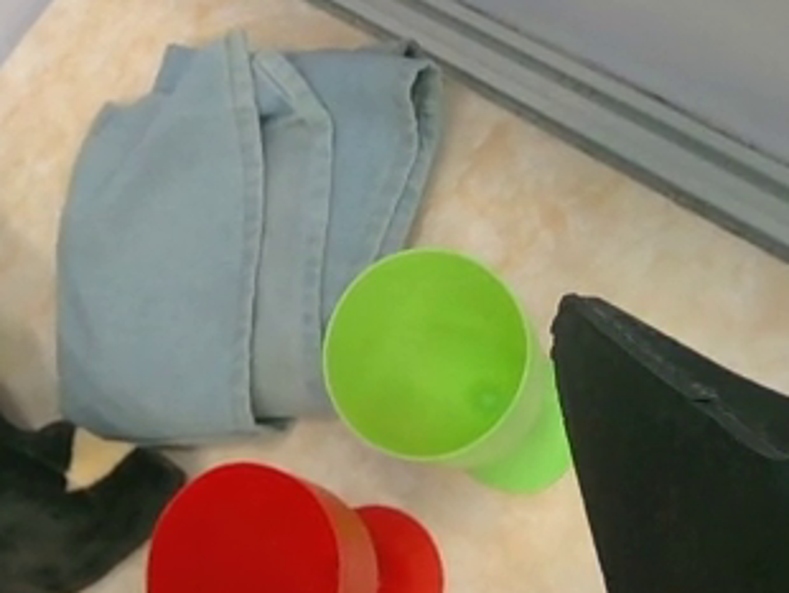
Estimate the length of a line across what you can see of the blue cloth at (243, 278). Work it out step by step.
True span ≈ 22.8 cm
Opposite edges: (234, 437), (257, 51)
Span in pixels = √((257 - 234)² + (437 - 51)²) = 387 px
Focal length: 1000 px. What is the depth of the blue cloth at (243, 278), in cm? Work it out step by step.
Depth = focal length · true span / span in pixels = 1000 · 22.8 / 387 = 58.9 cm
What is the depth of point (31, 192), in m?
0.728
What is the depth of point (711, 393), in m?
0.103
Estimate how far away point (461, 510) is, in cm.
52.1
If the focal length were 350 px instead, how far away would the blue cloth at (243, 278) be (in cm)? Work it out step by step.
Depth = focal length · true span / span in pixels = 350 · 22.8 / 387 = 20.6 cm
